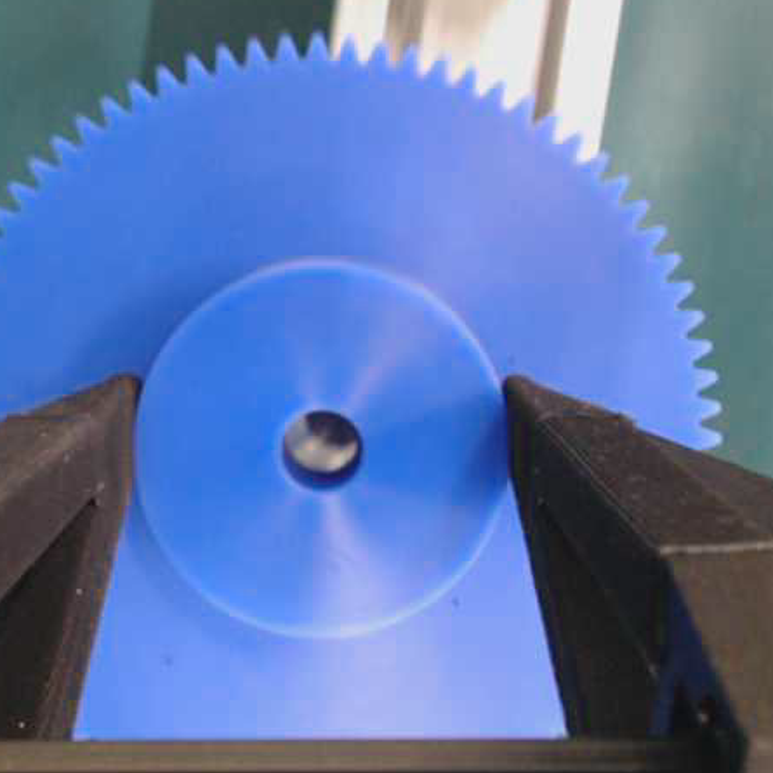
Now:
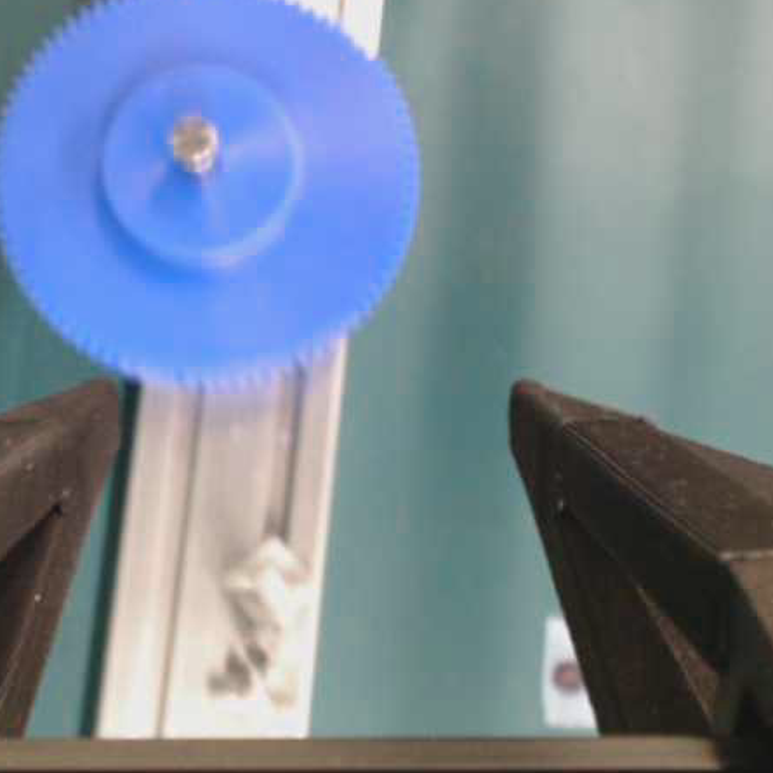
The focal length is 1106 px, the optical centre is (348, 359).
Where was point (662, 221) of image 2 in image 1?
out of view
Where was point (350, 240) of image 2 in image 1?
hidden
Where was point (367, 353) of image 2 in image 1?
hidden
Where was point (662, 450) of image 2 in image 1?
on the gripper
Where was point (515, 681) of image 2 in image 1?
out of view
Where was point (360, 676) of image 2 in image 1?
out of view
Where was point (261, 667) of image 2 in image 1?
out of view
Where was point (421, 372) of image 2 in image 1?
hidden
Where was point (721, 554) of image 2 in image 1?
on the gripper
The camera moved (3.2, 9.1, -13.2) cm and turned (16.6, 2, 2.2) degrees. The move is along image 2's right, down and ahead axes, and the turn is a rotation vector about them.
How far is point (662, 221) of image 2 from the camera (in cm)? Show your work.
Same point in image 1: out of view, so can't triangulate
Depth by eye ~ 37.2 cm
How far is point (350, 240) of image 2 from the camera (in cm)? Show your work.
Same point in image 1: hidden, so can't triangulate
Depth by eye ~ 30.4 cm
